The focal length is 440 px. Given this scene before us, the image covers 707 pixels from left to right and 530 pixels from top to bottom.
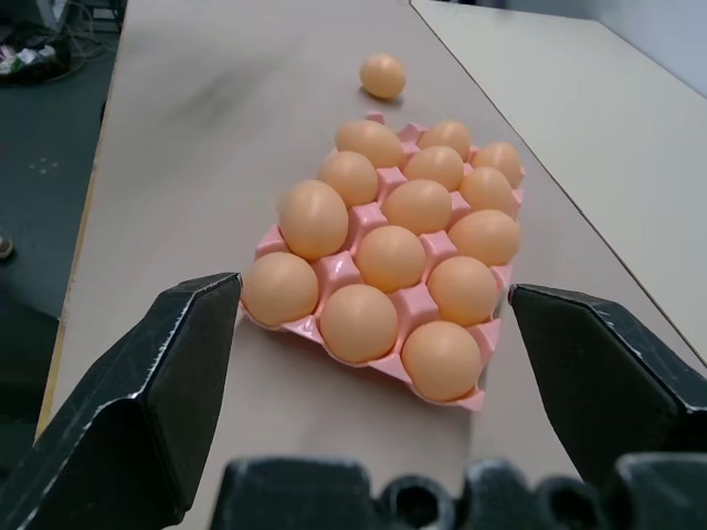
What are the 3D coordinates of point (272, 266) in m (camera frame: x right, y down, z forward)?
(-0.038, 0.002, 0.221)

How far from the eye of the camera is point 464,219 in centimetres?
27.6

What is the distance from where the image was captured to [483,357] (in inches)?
9.07

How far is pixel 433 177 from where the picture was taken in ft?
0.989

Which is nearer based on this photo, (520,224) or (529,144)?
(520,224)

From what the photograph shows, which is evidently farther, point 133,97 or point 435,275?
point 133,97

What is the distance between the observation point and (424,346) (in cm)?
20.9

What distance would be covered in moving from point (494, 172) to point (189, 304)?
0.893ft

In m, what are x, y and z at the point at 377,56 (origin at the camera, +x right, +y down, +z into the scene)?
(0.028, -0.200, 0.426)

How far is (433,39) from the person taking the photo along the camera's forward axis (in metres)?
0.606

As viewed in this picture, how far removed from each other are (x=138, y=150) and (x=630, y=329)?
13.54 inches

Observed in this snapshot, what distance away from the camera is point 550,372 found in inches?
3.37

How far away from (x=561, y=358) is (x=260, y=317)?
162 millimetres

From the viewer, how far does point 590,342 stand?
0.239 ft

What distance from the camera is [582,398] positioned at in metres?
0.075

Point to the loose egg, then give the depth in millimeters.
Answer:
(383,75), 421 millimeters

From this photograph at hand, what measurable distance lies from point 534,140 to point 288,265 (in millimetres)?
339

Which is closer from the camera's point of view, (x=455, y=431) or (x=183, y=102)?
(x=455, y=431)
